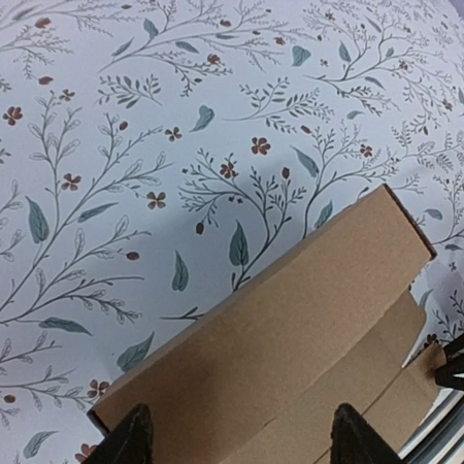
Q: Looking at this photo, what's the depth of the box near x=243, y=392? A rough figure will do.
A: Somewhere near 13 centimetres.
